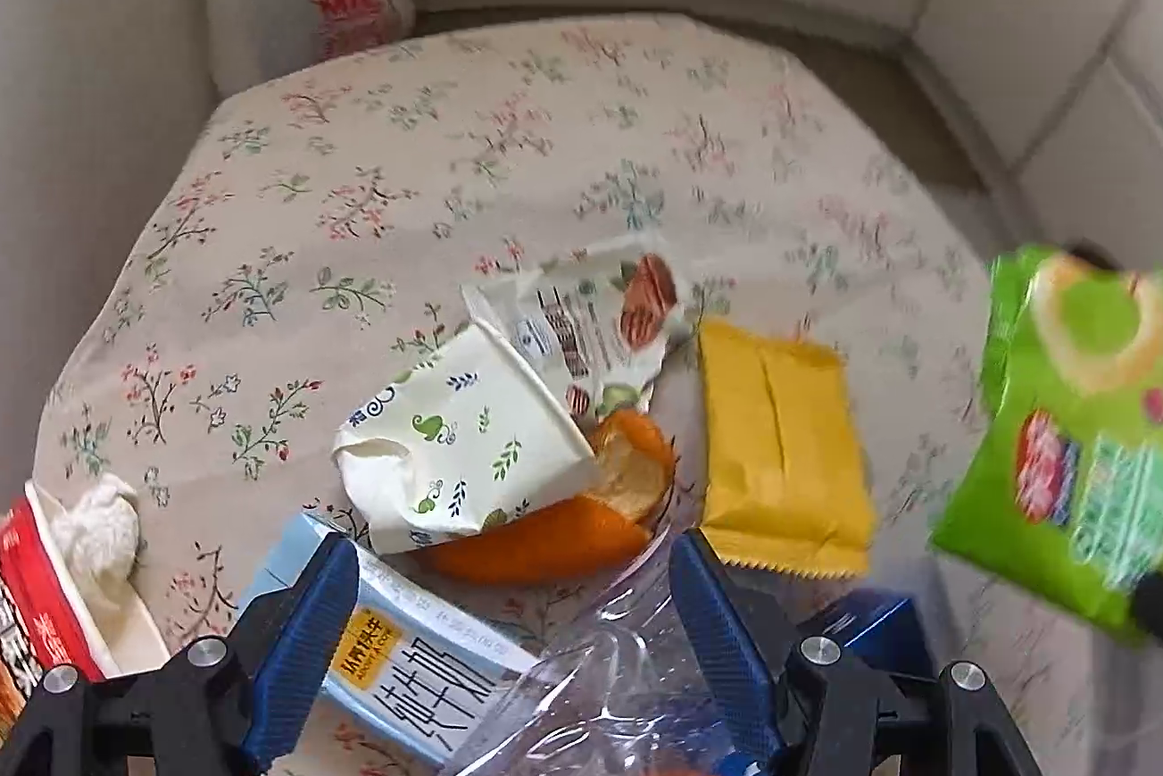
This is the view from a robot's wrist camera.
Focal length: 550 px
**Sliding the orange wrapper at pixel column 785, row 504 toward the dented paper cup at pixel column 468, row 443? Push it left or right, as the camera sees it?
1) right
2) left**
2)

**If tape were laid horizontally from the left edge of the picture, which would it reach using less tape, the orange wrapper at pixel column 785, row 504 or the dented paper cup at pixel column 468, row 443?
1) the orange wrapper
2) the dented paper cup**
2)

